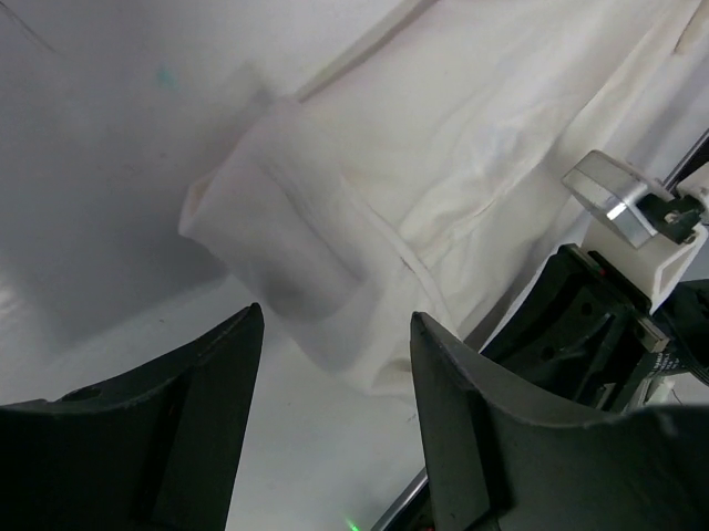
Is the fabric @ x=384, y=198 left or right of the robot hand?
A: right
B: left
A
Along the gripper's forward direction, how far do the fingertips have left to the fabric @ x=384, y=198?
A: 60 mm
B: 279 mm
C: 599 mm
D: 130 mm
A
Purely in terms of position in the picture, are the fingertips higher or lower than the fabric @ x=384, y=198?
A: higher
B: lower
B
